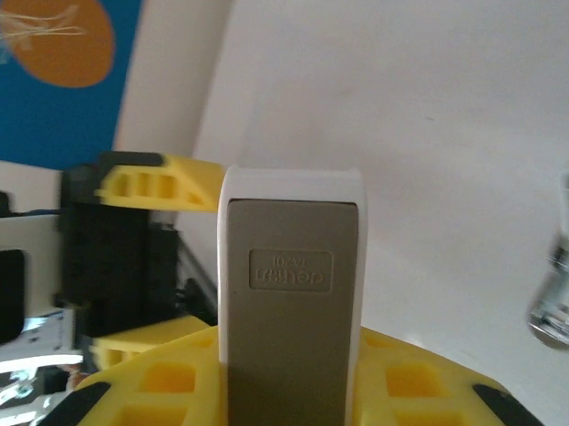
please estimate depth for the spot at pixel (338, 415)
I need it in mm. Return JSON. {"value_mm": 72}
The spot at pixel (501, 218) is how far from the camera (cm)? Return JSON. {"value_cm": 22.2}
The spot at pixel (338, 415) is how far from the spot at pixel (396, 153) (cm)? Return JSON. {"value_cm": 25.4}
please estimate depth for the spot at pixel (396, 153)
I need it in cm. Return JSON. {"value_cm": 29.6}
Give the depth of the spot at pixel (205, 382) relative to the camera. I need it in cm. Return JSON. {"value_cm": 6.7}
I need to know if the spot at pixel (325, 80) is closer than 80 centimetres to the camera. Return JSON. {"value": true}
